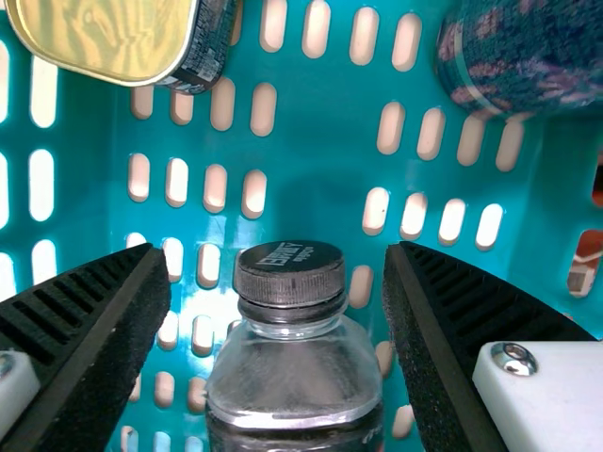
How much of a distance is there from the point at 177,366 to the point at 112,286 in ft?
0.365

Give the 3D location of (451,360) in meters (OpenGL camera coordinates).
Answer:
(0.030, -0.028, -0.073)

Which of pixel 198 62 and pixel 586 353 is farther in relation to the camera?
pixel 198 62

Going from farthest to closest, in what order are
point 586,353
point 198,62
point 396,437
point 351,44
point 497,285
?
point 396,437 > point 351,44 > point 198,62 > point 497,285 > point 586,353

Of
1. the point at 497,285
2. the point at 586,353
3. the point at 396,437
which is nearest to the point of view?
the point at 586,353

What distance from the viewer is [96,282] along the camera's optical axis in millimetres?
96

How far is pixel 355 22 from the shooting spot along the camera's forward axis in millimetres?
150

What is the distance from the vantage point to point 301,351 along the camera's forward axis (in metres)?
0.125

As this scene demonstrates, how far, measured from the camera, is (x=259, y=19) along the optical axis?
0.492 ft

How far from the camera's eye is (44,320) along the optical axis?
0.080 meters

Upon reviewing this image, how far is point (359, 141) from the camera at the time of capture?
0.161m

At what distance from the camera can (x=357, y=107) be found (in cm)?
15.8

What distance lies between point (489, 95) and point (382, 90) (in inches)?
1.77

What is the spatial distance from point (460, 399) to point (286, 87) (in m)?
0.132

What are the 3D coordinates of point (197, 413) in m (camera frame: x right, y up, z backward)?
(-0.056, -0.103, -0.195)

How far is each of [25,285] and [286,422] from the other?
106 mm

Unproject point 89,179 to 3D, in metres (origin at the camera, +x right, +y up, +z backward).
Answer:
(-0.090, 0.017, -0.154)

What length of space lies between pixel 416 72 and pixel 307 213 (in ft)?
0.249

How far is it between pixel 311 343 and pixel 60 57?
0.119 m

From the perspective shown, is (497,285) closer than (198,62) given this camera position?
Yes

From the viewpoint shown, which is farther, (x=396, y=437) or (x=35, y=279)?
(x=396, y=437)

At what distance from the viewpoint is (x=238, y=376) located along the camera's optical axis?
0.407 feet

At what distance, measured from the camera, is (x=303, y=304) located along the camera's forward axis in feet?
0.396
